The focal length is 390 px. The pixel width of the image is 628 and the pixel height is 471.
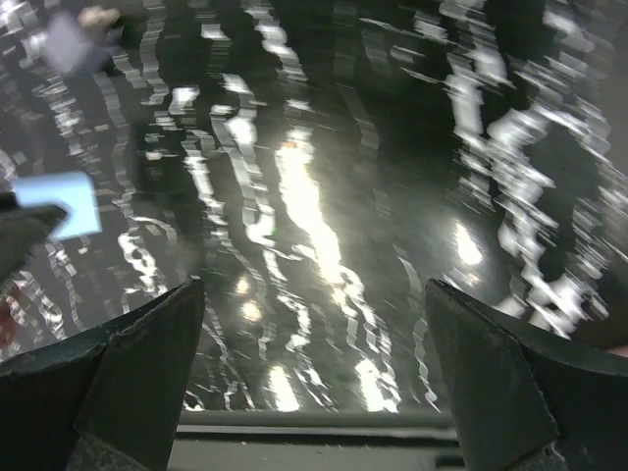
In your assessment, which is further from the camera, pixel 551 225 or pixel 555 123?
pixel 551 225

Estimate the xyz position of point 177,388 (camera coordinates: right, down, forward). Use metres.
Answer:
(-0.045, 0.047, 0.121)

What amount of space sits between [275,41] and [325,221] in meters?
0.121

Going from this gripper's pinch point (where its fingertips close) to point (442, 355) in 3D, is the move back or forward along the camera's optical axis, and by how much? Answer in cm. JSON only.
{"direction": "back", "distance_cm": 1.8}

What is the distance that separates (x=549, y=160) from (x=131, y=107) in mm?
286

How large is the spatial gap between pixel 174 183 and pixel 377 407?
25.3 cm

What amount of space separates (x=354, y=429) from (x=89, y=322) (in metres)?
0.291

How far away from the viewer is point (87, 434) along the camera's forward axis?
75 millimetres

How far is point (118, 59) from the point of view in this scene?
27.3 cm

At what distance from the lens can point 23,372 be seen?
6.6 cm

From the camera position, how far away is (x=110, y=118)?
29.5 centimetres

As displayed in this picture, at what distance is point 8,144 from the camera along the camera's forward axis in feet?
1.101

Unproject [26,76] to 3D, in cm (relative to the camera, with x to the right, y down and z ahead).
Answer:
(-23.1, -13.0, 30.1)

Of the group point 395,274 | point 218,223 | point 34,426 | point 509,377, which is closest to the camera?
point 34,426

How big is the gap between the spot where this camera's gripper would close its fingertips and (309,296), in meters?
0.159

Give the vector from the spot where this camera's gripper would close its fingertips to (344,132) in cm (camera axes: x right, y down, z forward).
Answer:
(1.9, -8.8, 9.9)

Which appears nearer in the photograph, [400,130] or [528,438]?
[528,438]

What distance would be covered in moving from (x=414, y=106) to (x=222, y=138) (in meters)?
0.134

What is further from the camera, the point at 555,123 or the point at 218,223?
the point at 218,223

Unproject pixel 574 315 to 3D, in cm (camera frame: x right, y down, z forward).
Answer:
(16.9, 5.0, 25.1)

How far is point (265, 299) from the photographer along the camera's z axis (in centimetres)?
32.0

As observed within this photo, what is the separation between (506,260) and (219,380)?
0.928 ft

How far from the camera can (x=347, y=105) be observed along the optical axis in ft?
0.790

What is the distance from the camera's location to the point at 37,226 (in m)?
0.244

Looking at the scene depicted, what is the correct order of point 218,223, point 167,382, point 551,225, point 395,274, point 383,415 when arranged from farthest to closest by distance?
point 383,415
point 218,223
point 395,274
point 551,225
point 167,382

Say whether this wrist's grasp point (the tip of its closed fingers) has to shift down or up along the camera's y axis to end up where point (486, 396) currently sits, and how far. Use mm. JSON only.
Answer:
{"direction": "down", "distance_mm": 21}

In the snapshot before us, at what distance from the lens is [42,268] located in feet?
1.270
